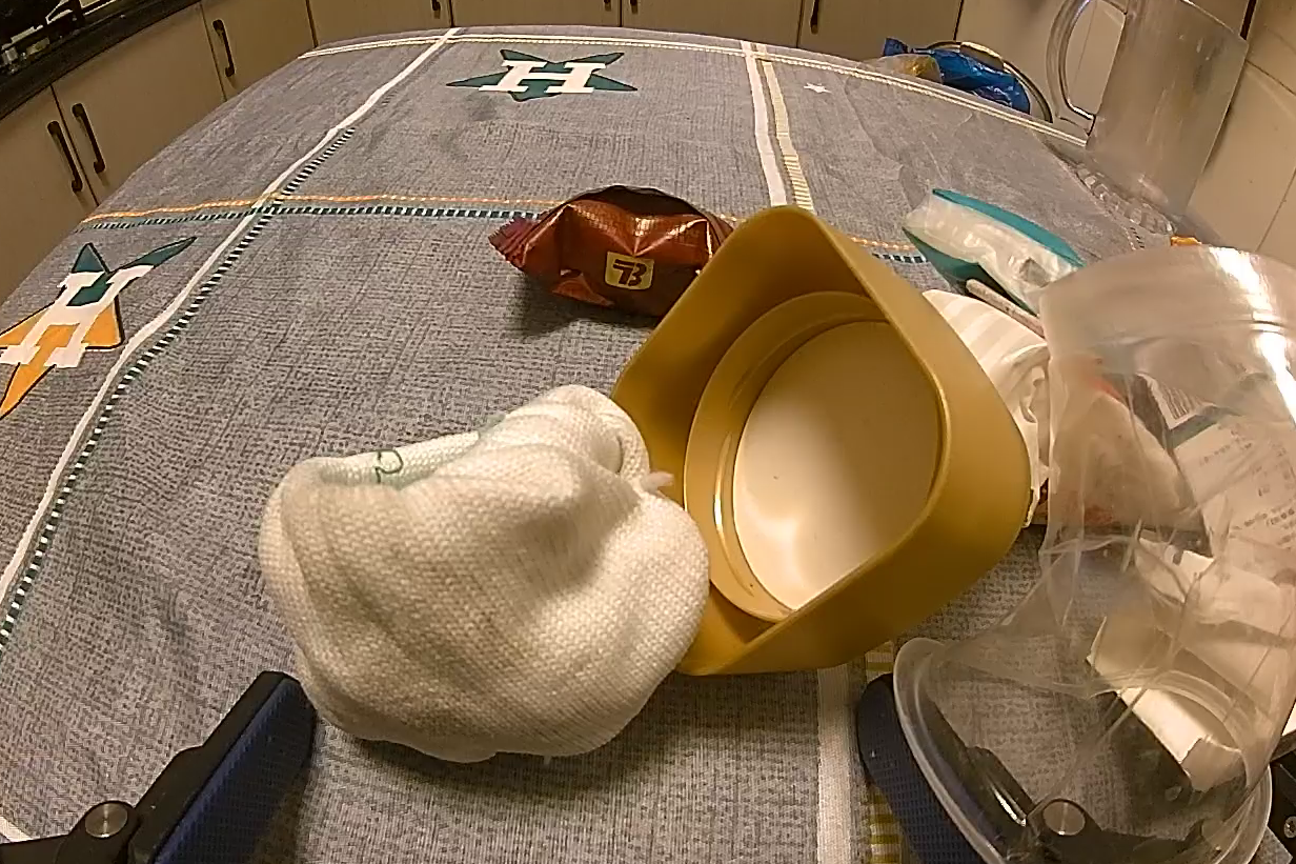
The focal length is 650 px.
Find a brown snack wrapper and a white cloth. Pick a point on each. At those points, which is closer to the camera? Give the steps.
Brown snack wrapper: pixel (622, 245), depth ≈ 15.4 cm
White cloth: pixel (476, 597), depth ≈ 7.2 cm
Comparison: 7.2 < 15.4
Answer: white cloth
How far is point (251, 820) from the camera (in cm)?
8.1
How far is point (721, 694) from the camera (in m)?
0.114
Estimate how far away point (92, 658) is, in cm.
11.1
